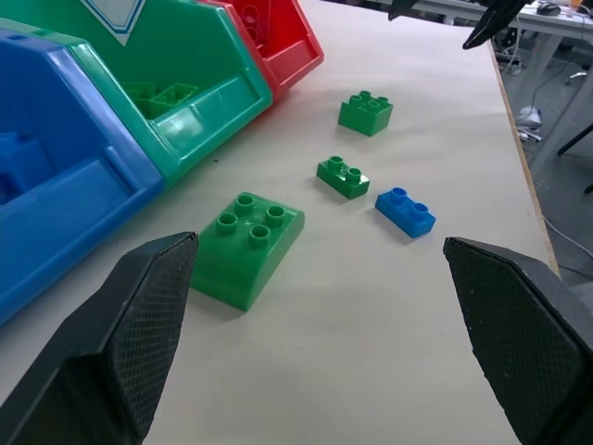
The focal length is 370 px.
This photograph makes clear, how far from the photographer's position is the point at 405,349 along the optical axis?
139mm

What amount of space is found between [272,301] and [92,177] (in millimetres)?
85

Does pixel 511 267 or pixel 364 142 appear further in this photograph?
pixel 364 142

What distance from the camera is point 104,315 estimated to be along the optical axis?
61mm

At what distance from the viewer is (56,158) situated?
15.7cm

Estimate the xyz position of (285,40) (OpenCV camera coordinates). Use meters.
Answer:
(-0.009, -0.168, 0.331)

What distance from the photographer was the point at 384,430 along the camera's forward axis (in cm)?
11.4

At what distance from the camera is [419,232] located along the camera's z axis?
7.66 inches

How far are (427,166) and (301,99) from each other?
13.2 cm

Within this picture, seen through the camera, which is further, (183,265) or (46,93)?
(46,93)

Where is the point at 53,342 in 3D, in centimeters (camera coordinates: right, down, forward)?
(-3.9, 1.9, 5.8)

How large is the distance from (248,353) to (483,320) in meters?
0.082

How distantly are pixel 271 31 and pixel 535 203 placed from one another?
0.856 feet

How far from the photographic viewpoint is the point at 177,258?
3.41 inches

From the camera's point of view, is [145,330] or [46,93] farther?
[46,93]

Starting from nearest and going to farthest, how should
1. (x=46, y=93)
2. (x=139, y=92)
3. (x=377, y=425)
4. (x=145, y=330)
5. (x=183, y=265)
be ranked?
(x=145, y=330) → (x=183, y=265) → (x=377, y=425) → (x=46, y=93) → (x=139, y=92)

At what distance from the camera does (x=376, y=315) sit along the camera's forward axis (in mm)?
151

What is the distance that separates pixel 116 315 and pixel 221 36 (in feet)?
0.712

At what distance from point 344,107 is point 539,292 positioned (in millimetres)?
245

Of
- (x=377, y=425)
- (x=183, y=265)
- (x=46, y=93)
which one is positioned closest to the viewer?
(x=183, y=265)

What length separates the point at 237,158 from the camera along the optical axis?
24.1 centimetres

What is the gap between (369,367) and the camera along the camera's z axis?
0.132 metres

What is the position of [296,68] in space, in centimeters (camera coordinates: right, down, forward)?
(0.0, -12.7, 29.5)
